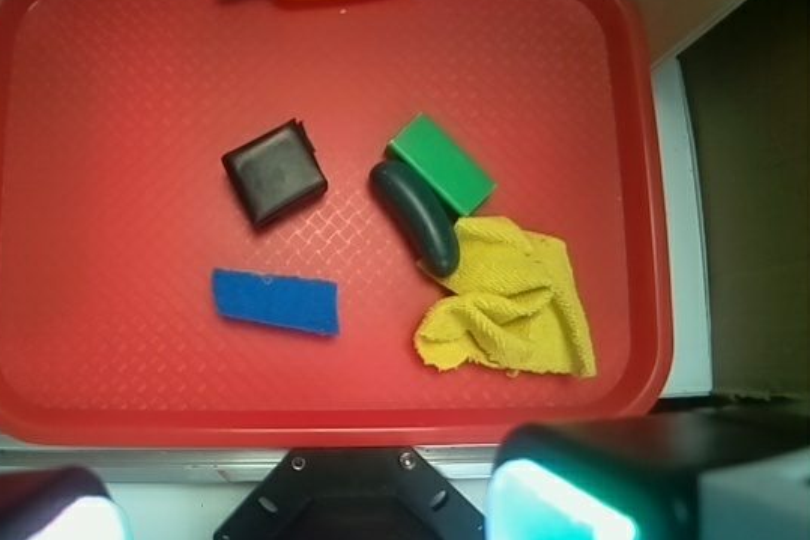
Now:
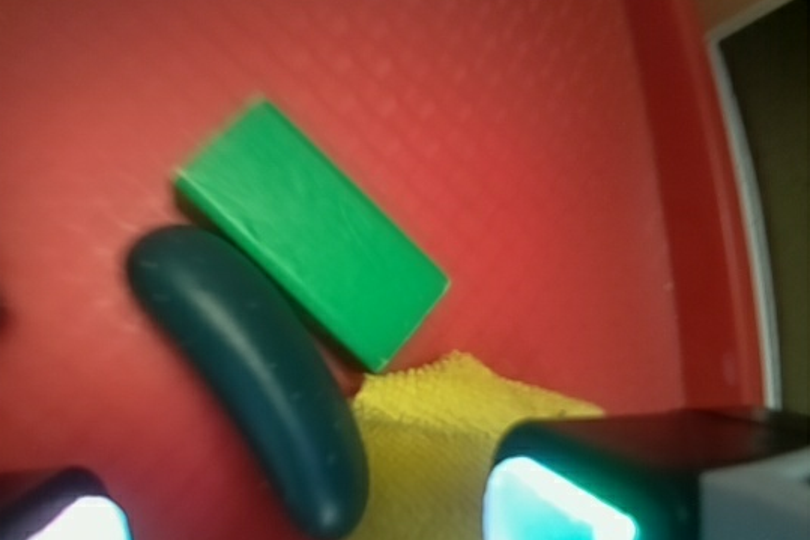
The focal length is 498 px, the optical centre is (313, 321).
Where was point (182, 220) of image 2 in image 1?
[391, 158]
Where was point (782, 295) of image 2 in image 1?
[708, 209]
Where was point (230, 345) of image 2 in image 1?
[410, 200]
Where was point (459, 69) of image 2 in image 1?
[509, 94]
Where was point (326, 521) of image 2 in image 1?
[442, 265]
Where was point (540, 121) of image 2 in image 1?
[550, 116]
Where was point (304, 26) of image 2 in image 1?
[437, 79]
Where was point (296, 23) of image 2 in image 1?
[434, 78]
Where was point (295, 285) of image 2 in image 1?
[432, 184]
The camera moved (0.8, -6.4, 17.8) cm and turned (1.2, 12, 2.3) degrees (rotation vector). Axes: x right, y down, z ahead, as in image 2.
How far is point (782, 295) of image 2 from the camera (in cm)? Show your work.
Match in image 1: (708, 209)
Lens distortion: too large to triangulate
Estimated depth ≈ 16.7 cm
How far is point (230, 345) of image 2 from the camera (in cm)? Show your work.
Match in image 1: (410, 200)
Lens distortion: small
With the camera's turn undone = (410, 200) rotated by (-1.2, -12, -2.3) degrees = (300, 211)
Disparity in y = 211 - 345 = -134 px
Pixels from centre = 211 - 321 = -110 px
Depth = (focal length × move down - pixels from centre × move ahead) / disparity = (498 × (-6.4) - (-110) × 17.8) / (-134) = (-3187.2 - (-1958)) / (-134) = -1229.2 / (-134) = 9.2 cm
